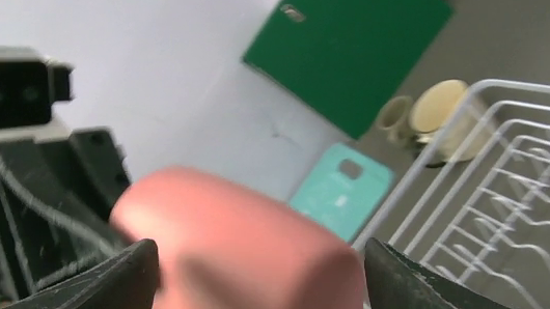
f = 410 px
Horizontal move in the image needed to bring the rack at column 505, row 223 to the pink cup: left.
Pushing the pink cup to the rack at column 505, row 223 moves it, in depth from the camera, farther
